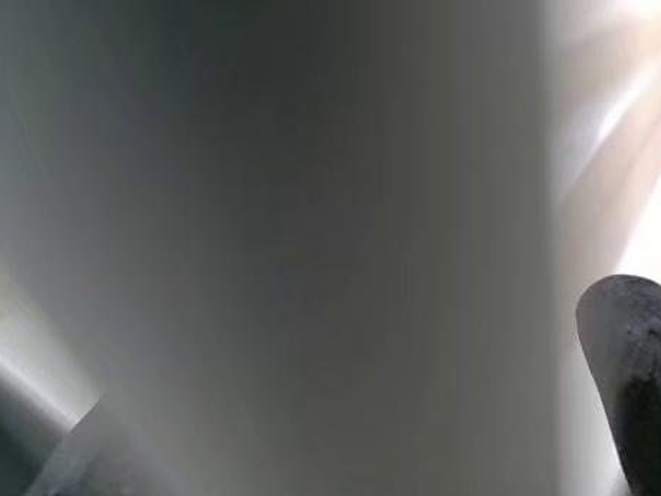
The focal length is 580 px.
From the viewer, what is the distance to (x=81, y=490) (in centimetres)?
6.6

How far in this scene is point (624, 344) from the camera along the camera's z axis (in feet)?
0.258

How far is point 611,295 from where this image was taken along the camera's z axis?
0.283ft

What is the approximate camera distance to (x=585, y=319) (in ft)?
0.305
